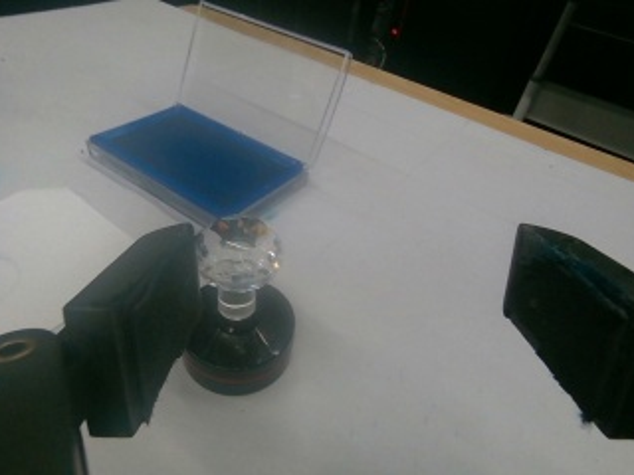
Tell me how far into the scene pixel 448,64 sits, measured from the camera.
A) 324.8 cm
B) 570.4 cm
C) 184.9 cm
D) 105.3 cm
C)
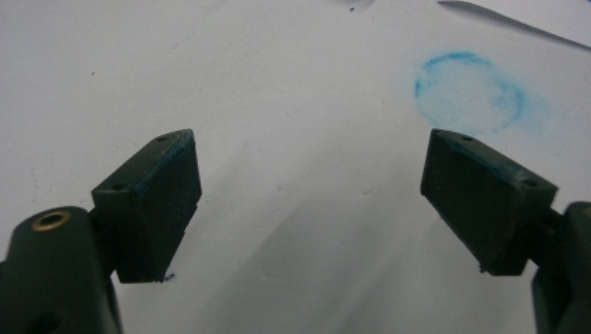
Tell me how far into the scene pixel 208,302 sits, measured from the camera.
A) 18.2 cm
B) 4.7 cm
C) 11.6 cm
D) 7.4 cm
C)
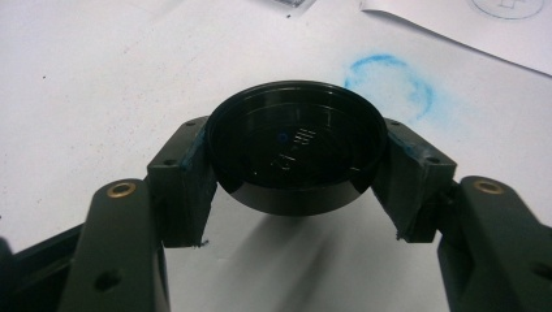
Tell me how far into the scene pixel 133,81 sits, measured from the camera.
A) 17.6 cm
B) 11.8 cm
A)
